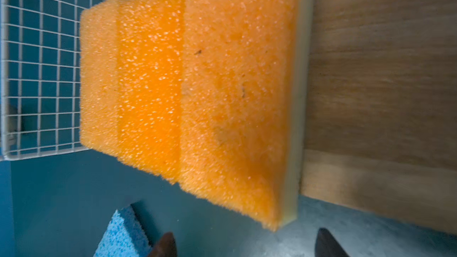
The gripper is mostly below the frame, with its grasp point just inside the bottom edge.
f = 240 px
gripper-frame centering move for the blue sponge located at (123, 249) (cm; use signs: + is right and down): [-10.5, 12.1]
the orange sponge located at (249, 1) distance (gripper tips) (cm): 9.6
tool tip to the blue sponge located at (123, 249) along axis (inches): 3.1
